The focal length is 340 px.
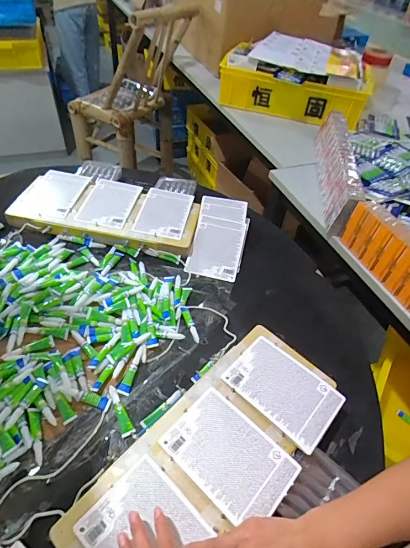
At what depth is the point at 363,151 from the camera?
1127 mm

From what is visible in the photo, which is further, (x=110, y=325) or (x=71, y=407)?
(x=110, y=325)

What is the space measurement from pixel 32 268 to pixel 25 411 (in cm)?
29.3

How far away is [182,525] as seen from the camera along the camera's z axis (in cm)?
42.3

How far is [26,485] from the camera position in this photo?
1.521 ft

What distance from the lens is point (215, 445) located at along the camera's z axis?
484mm

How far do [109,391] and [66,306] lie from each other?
0.606 feet

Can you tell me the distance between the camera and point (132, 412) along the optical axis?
54.3 cm

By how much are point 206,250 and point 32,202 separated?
42.2cm

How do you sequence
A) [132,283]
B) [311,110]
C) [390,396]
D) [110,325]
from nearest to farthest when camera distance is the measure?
[110,325] → [132,283] → [390,396] → [311,110]

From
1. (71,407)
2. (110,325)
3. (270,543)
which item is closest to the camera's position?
(270,543)

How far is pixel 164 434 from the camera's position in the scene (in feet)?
1.606

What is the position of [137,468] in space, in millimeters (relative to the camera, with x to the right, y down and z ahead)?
(-89, 256, 453)

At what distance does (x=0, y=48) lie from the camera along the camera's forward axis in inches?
74.08

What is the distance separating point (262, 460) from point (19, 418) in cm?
35.6

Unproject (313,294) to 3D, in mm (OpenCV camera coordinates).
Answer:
(248, 46, 788)

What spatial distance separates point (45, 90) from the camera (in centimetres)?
209.2

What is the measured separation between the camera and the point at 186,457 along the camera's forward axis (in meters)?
0.470

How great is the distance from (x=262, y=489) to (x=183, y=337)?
0.272 metres

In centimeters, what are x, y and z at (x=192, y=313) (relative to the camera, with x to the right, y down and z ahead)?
(-2.6, 7.9, 68.4)

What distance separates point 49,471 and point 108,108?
5.267 feet

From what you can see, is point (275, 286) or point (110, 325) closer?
point (110, 325)

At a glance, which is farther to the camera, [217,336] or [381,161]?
[381,161]
